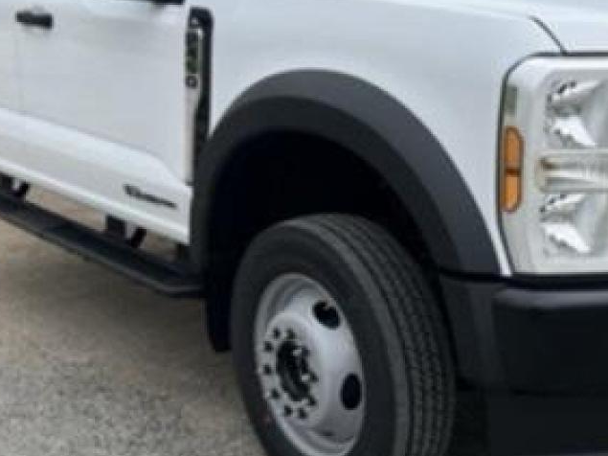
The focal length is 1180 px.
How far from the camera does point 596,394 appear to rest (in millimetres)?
2751

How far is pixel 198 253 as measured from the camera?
3.74 meters

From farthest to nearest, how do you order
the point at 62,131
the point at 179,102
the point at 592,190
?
the point at 62,131
the point at 179,102
the point at 592,190

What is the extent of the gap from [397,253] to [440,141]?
0.37 metres

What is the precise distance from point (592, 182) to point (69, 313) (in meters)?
3.08

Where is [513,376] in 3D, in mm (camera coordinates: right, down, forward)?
(487, 344, 2720)

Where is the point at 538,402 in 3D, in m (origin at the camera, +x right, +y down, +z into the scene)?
(0.55, 0.41, 2.77)

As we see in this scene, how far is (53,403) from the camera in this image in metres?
4.15

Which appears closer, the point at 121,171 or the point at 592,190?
the point at 592,190

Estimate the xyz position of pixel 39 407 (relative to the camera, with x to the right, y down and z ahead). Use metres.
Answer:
(-0.91, 0.62, 4.12)

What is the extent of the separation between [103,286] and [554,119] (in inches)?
132

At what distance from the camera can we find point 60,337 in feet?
15.9

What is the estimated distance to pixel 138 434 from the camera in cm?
389

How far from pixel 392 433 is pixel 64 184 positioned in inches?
86.2

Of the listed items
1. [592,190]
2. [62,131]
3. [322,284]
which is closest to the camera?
[592,190]

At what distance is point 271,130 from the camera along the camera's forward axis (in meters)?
3.31

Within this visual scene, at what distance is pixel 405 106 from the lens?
9.54ft

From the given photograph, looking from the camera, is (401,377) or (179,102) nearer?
(401,377)

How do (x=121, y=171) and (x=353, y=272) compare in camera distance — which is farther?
(x=121, y=171)

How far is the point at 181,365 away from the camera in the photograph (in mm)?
4543

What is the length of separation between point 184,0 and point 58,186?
1290 millimetres

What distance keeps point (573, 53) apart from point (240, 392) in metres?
1.61

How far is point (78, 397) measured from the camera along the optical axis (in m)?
4.22
